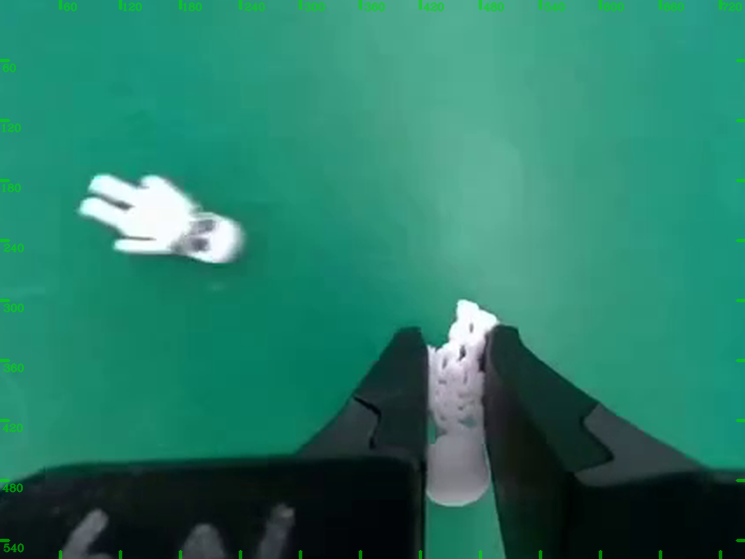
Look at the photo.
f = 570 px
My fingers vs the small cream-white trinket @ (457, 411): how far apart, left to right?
left 3 millimetres
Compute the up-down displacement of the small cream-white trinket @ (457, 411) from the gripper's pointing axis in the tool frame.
down 5 millimetres
